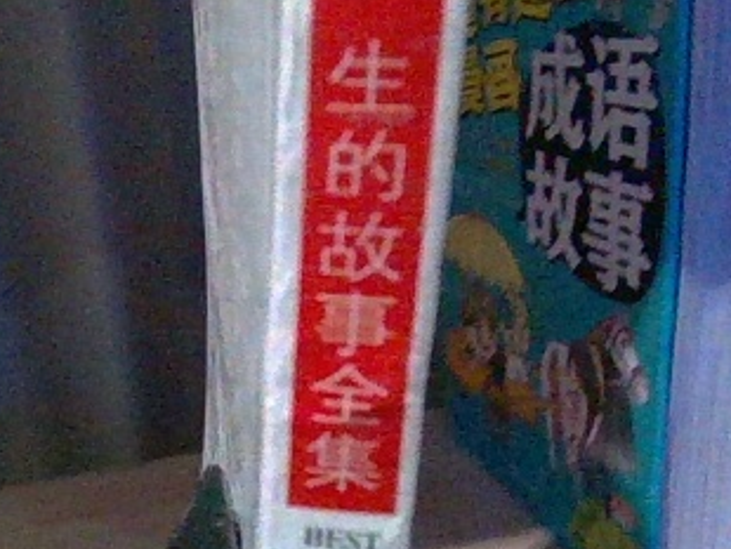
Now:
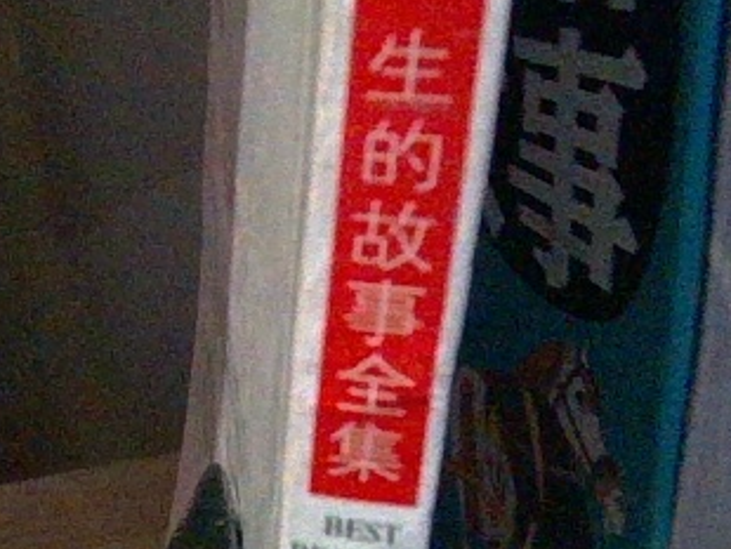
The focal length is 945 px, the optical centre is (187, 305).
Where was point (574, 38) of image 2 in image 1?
[618, 176]
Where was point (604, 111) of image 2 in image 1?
[634, 209]
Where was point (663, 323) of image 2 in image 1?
[663, 300]
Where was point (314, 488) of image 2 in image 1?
moved
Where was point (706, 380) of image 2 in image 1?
[682, 325]
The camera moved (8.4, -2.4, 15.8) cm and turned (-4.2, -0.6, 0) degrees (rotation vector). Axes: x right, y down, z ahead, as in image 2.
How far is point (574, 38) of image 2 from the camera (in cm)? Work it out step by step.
Match in image 1: (618, 176)
Lens distortion: small
Corrected for the turn = (618, 176) rotated by (4.2, 0.6, 0) degrees = (636, 104)
Parallax in y = 104 - 38 = 66 px
Pixels from centre = 104 - 305 = -201 px
Depth = (focal length * move down - pixels from centre * move ahead) / parallax = (945 * (-2.4) - (-201) * 15.8) / 66 = (-2268 - (-3175.8)) / 66 = 907.8 / 66 = 13.8 cm
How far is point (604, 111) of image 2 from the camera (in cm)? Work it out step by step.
Match in image 1: (634, 209)
Lens distortion: small
Corrected for the turn = (634, 209) rotated by (4.2, 0.6, 0) degrees = (651, 138)
Parallax in x = 651 - 604 = 47 px
Pixels from centre = 651 - 187 = 464 px
Depth = (focal length * move right - pixels from centre * move ahead) / parallax = (945 * 8.4 - 464 * 15.8) / 47 = (7938 - 7331.2) / 47 = 606.8 / 47 = 12.9 cm
